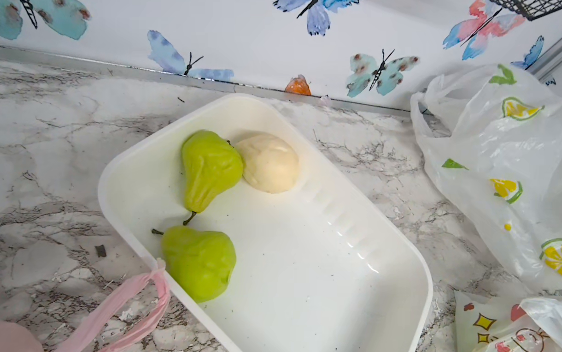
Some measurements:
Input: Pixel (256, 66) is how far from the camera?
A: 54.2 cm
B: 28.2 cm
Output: A
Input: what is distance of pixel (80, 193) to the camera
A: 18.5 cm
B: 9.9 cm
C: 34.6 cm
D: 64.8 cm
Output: C
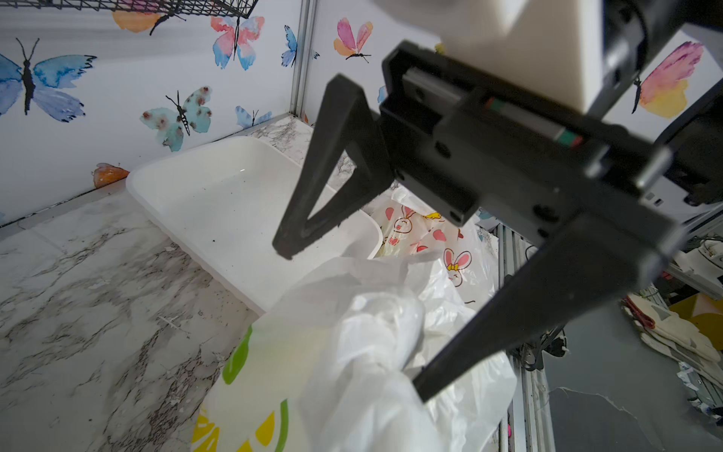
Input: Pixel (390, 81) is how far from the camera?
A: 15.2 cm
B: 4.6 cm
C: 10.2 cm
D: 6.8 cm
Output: C
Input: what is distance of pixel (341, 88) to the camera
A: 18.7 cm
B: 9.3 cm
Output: B
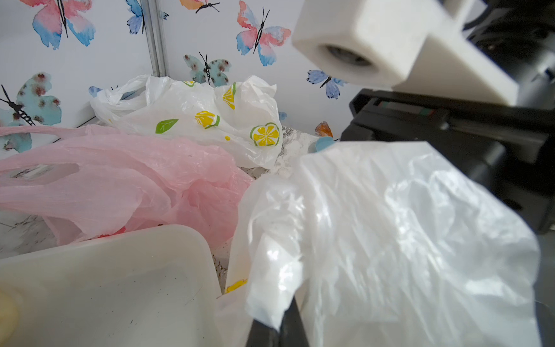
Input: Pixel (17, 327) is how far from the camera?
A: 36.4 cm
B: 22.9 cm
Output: B
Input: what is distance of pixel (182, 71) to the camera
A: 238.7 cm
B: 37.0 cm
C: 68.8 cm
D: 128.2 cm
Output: C
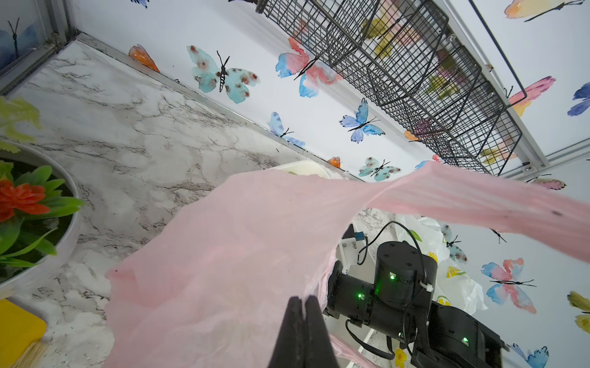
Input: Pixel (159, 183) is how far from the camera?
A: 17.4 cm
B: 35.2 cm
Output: B
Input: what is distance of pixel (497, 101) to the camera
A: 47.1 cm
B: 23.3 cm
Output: A
